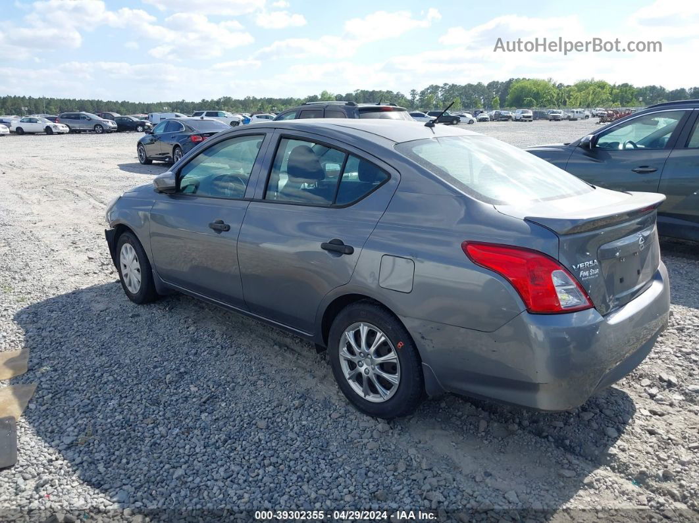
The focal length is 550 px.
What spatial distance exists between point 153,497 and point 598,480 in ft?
7.34

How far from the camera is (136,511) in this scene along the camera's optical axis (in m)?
2.62

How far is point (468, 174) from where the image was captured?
10.5 ft

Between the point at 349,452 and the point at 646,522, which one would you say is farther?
the point at 349,452

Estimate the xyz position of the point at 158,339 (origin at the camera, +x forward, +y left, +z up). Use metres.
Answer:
(4.48, 1.57, -0.64)

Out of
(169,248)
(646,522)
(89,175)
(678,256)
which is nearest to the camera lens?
(646,522)

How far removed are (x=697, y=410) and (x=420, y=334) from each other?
74.6 inches

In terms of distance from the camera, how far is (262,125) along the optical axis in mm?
4051

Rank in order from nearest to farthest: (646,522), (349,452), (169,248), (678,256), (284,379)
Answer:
(646,522) < (349,452) < (284,379) < (169,248) < (678,256)

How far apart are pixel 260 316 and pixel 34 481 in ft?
5.46

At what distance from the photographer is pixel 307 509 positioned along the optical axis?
103 inches

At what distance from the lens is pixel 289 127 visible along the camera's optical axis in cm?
386

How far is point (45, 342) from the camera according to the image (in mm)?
4449

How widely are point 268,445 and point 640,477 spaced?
1970 mm

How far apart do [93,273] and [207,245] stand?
2.78 meters

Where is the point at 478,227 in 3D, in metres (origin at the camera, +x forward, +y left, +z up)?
(2.75, -0.65, 0.17)

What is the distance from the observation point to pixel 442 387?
294 cm

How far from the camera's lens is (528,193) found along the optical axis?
3.15 meters

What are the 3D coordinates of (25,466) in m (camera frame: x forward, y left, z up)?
(2.96, 1.76, -1.11)

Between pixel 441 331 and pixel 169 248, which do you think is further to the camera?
pixel 169 248

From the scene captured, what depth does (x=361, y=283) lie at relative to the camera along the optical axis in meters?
3.10

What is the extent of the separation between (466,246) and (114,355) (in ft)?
9.59

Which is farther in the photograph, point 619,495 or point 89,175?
point 89,175
